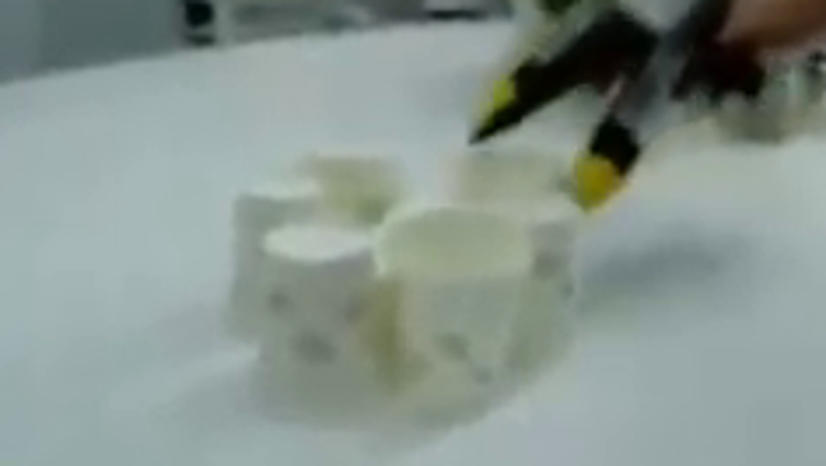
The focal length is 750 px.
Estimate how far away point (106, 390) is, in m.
0.358
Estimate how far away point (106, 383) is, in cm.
36.4
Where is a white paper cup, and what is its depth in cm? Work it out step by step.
Position in the image: (453, 264)
Edge pixels: (390, 306), (523, 306)
Size in the image = 523 - 390 = 133 px
Physical size ~ 6.3 cm
Depth = focal length * physical size / size in the image = 750 * 6.3 / 133 = 35.5 cm
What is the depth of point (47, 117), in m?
0.808
